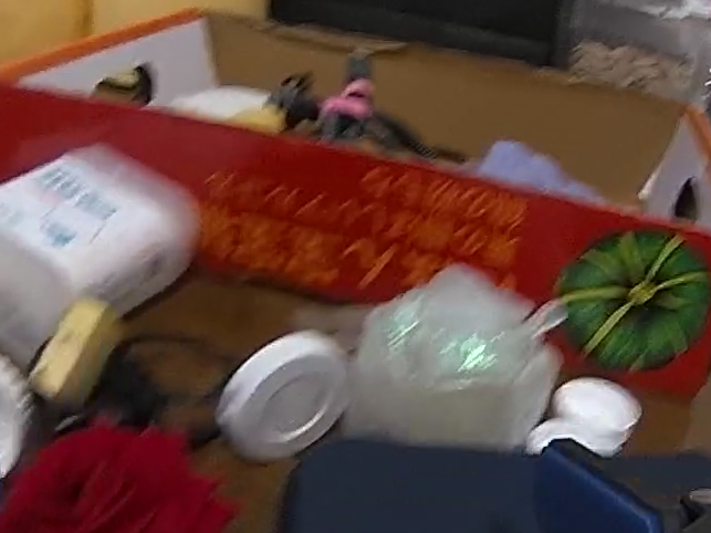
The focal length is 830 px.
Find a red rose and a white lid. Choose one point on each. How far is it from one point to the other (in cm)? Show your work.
Red rose: pixel (111, 522), depth ≈ 18.4 cm
White lid: pixel (282, 397), depth ≈ 23.3 cm
Offset across the image ≈ 4.7 cm
Depth offset = 23.3 - 18.4 = 4.9 cm
Total distance = √(offset across the image² + depth offset²) = √(4.7² + 4.9²) = 6.8 cm
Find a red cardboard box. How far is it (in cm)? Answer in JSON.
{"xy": [651, 268], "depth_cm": 27.0}
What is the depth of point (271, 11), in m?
0.70
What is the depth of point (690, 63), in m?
0.57
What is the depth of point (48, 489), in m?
0.19
